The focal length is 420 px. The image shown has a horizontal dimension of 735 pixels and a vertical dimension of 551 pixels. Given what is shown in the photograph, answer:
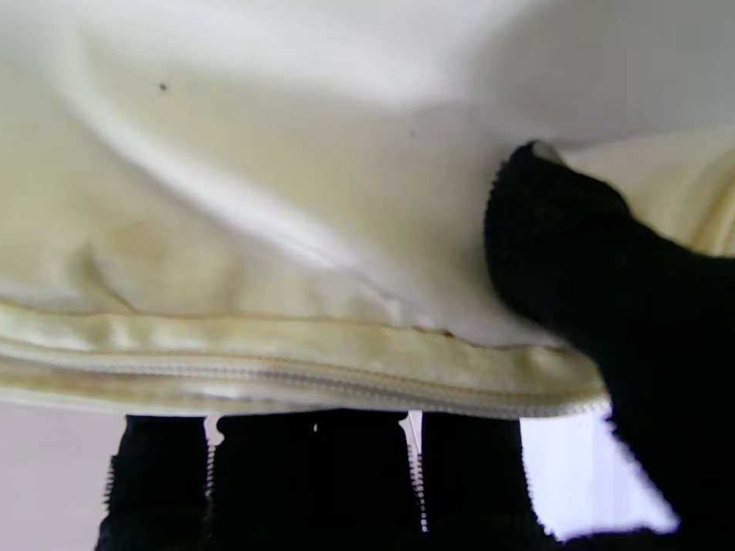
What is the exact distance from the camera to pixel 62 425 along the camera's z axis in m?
0.29

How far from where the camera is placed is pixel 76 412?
297mm

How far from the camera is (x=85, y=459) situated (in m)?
0.30

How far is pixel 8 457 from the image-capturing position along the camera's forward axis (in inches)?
10.94

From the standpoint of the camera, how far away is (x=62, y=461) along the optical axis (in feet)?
0.95

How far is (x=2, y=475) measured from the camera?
0.28 m
